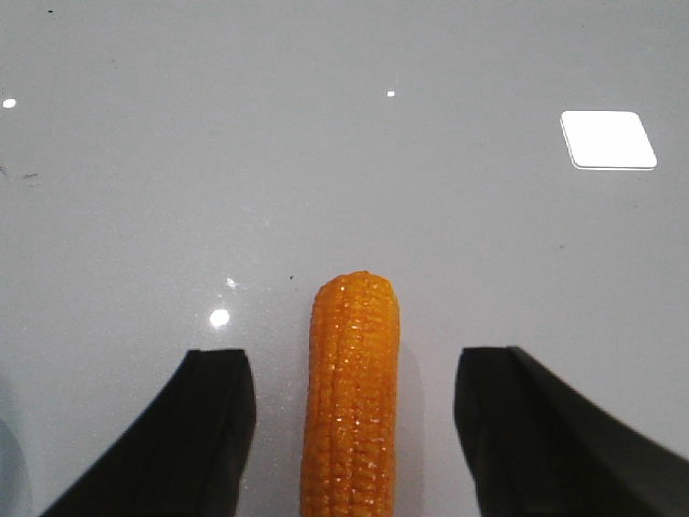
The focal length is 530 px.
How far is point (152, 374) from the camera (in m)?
0.278
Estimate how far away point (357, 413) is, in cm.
22.1
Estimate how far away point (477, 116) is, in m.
0.400
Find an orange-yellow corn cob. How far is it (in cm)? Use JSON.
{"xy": [348, 460], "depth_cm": 21.0}
